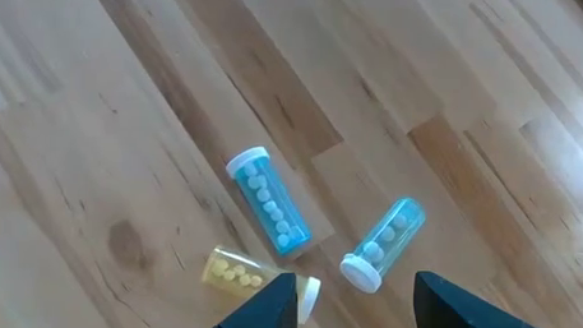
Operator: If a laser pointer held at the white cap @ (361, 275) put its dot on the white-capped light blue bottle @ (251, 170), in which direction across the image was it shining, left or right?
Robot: left
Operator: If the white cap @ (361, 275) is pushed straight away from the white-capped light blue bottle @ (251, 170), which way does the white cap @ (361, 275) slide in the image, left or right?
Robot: right
